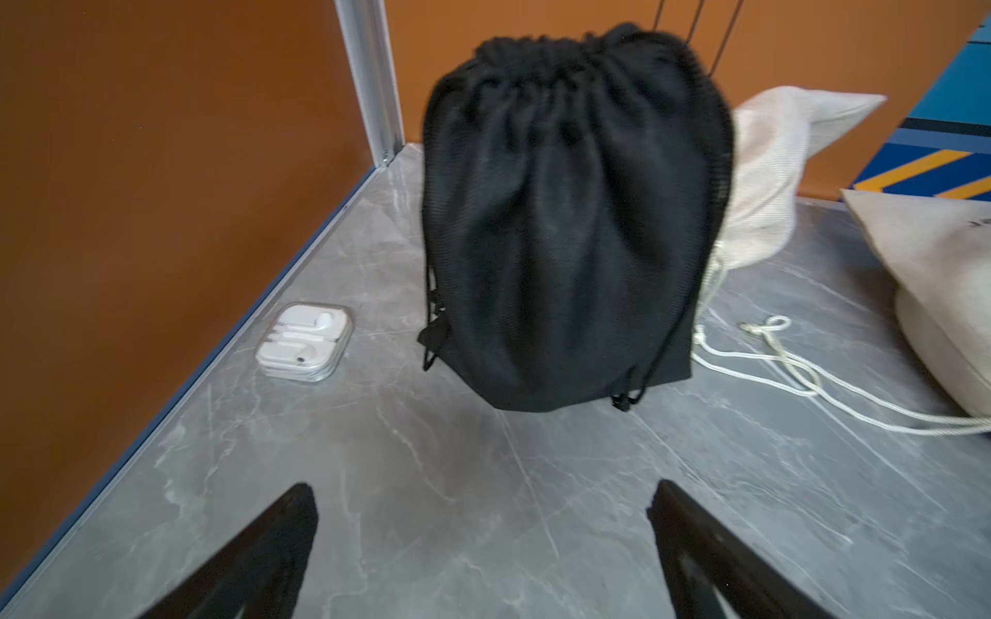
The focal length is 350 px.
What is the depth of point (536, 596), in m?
0.185
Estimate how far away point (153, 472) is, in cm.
22.6
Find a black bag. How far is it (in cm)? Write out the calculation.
Location: (569, 215)
Opposite edges: (421, 214), (722, 220)
Span in pixels = √((722 - 421)² + (220 - 214)²) = 301 px
Actual span ≈ 11.1 cm
Depth = focal length × actual span / span in pixels = 350 × 11.1 / 301 = 12.9 cm
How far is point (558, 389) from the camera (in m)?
0.176
